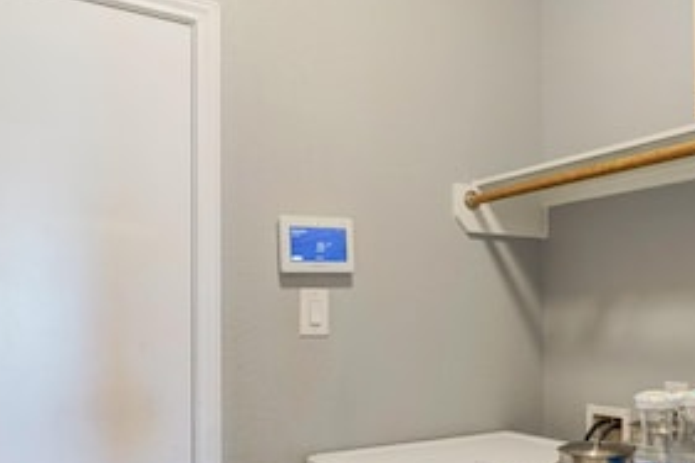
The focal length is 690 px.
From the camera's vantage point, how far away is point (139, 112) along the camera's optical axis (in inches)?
65.2

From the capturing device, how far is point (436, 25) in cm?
211

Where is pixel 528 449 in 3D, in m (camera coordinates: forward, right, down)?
(1.74, 0.48, 0.58)

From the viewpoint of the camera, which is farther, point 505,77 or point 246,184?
point 505,77

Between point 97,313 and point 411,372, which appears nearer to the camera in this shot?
point 97,313

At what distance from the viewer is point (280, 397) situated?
174 centimetres

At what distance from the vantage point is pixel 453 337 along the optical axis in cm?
201

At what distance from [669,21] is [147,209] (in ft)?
4.76

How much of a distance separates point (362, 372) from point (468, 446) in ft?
1.17

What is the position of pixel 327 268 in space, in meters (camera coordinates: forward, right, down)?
(1.82, -0.05, 0.11)

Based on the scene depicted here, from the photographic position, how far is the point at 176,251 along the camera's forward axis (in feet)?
5.42

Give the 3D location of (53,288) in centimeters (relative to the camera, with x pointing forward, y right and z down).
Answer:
(151, -62, 13)

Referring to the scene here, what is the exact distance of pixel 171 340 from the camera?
1620mm

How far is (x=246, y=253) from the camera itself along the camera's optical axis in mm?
1740

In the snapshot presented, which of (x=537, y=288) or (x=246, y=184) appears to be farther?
(x=537, y=288)

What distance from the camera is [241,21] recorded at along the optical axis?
181cm

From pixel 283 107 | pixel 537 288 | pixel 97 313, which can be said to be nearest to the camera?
pixel 97 313

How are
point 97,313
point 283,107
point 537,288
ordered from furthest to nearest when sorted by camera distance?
point 537,288 > point 283,107 > point 97,313

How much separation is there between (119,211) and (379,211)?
0.69m

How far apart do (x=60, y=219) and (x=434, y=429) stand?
1.13 m

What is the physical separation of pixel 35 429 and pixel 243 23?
1071mm

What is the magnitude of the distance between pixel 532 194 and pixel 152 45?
1.12 metres

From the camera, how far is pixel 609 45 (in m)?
2.06
